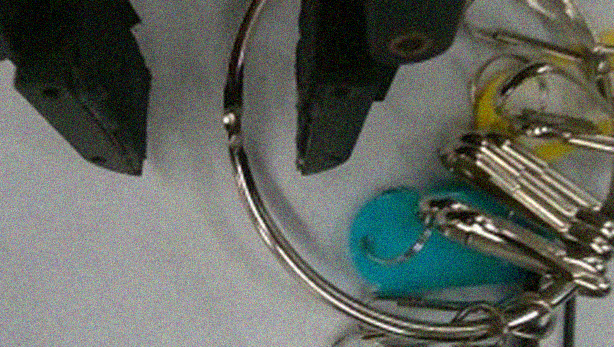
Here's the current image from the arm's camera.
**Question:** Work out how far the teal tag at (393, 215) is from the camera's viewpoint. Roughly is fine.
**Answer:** 114 millimetres

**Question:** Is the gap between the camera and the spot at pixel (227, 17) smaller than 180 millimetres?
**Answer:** yes

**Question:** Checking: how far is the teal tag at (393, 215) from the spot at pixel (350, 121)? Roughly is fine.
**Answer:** 40 millimetres

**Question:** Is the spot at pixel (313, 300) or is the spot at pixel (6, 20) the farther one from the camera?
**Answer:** the spot at pixel (313, 300)

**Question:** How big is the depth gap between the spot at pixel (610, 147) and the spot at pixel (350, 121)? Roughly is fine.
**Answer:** 32 millimetres

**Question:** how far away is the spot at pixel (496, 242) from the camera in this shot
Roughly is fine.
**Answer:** 105 millimetres

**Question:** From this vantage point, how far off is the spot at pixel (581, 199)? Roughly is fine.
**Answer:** 110 millimetres

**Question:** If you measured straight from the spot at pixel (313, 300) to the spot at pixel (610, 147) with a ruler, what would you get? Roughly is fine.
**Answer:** 70 millimetres

